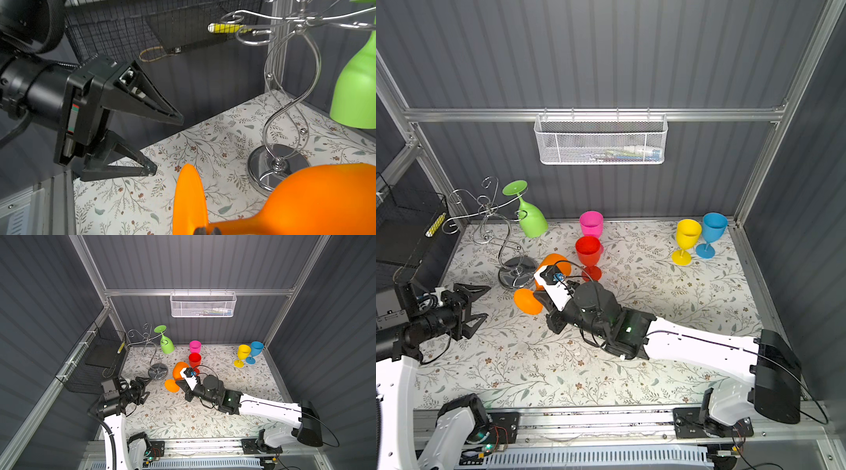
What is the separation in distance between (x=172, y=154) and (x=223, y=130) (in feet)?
0.553

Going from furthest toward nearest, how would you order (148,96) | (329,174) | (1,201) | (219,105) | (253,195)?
(219,105) > (1,201) > (253,195) > (148,96) > (329,174)

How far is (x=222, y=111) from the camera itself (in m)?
0.754

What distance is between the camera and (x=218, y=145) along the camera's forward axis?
0.574 metres

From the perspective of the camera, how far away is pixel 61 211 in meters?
0.495

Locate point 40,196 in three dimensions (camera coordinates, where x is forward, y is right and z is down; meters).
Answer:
(0.540, -0.358, 0.182)

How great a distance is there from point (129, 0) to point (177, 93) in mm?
254

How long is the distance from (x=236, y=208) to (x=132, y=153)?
0.893ft

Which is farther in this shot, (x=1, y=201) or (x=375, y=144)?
(x=1, y=201)

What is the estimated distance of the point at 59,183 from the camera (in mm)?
561

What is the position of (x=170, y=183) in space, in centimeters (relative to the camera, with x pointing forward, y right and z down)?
(50.0, -4.0, 15.0)

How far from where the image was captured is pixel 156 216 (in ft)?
1.446

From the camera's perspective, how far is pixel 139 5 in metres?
0.475

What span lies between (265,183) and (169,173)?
235 millimetres

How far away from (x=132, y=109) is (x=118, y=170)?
82 mm

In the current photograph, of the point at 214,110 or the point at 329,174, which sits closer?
the point at 329,174

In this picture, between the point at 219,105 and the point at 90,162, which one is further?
the point at 219,105

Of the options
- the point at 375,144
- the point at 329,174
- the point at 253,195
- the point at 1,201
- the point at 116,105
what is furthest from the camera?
the point at 1,201

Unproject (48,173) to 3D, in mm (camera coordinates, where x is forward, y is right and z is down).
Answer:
(575, -361, 138)

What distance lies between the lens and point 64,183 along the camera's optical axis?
0.559 meters

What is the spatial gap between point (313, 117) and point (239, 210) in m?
0.382

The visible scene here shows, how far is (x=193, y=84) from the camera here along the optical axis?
64.3 centimetres

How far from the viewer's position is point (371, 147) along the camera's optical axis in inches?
18.86
